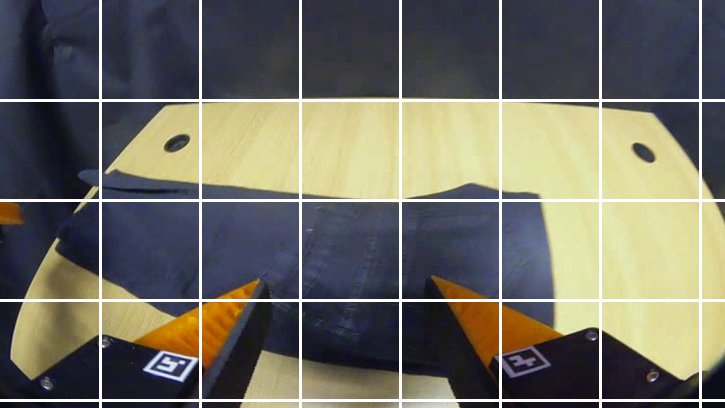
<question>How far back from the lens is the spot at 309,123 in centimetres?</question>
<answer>52.2 centimeters.</answer>
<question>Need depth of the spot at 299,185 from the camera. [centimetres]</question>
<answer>42.3 centimeters.</answer>
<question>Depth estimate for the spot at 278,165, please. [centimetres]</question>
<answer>45.4 centimeters.</answer>
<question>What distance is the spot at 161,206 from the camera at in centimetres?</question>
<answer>36.4 centimeters.</answer>
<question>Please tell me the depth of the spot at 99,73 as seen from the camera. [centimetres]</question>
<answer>54.1 centimeters.</answer>
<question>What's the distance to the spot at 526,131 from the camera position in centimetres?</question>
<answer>47.3 centimeters.</answer>
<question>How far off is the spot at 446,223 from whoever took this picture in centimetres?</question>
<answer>32.1 centimeters.</answer>
